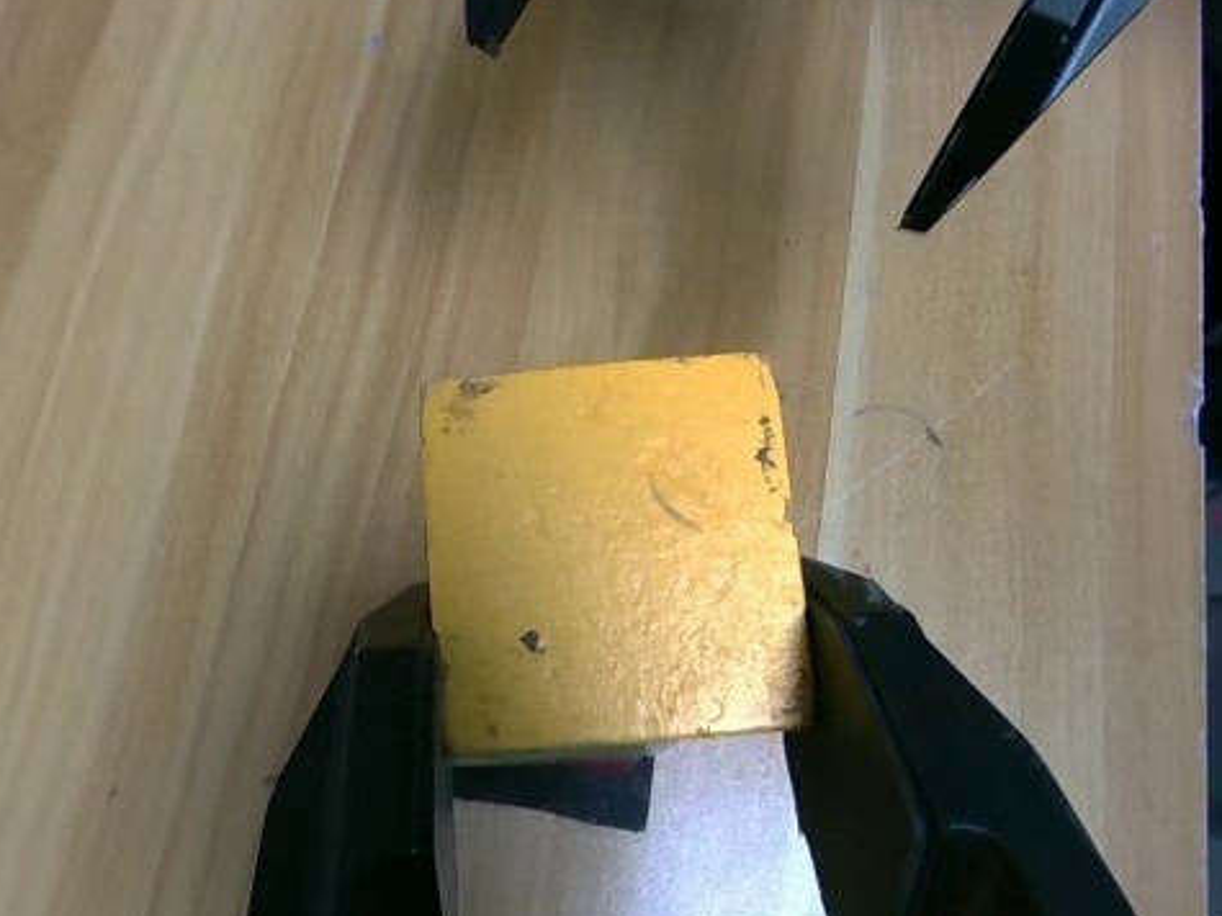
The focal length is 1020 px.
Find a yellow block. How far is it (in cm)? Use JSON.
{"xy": [613, 554], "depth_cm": 11.3}
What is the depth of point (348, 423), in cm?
26.1
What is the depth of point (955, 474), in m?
0.25
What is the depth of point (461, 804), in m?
0.23
